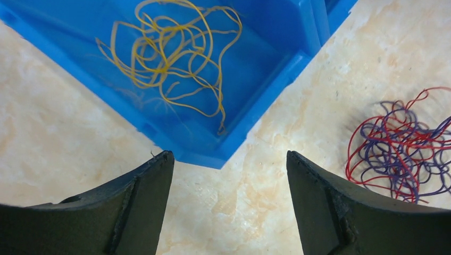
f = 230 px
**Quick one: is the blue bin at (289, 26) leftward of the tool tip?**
no

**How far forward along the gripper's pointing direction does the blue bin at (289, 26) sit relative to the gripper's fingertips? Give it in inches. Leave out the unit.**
4.4

